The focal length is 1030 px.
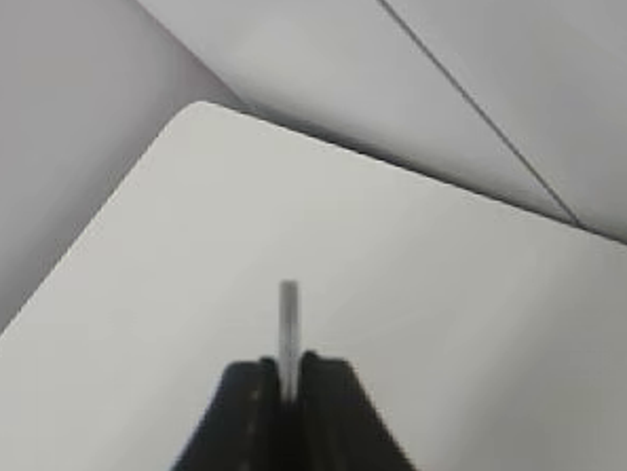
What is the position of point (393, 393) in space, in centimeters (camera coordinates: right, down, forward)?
(3.2, 6.4, 42.1)

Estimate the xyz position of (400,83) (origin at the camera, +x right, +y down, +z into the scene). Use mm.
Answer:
(35, -62, 421)

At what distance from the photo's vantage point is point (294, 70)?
1.791 feet

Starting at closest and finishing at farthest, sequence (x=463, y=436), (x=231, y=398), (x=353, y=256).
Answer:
(x=231, y=398) < (x=463, y=436) < (x=353, y=256)

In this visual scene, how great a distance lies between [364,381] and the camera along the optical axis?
0.438 m

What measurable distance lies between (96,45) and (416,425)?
1.448 ft

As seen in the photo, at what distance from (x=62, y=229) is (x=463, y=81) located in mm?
478

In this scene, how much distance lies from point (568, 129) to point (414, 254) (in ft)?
0.477

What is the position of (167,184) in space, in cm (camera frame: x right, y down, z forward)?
(-10.0, -3.5, 70.6)

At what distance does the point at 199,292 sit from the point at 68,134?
228 mm

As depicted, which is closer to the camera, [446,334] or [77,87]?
[446,334]

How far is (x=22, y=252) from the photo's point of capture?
766 mm

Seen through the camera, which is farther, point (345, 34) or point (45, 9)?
point (45, 9)

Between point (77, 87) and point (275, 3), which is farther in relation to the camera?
point (77, 87)

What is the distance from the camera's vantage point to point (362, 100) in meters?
0.492

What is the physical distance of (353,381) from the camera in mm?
109

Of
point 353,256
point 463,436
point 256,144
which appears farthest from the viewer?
point 256,144

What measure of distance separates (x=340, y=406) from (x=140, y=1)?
64.6 centimetres

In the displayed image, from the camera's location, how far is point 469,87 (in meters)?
0.365

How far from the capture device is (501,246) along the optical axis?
43.0 cm

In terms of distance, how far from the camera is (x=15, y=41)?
28.03 inches

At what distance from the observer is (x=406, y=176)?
0.510 m

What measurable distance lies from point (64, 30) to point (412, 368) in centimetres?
42.0
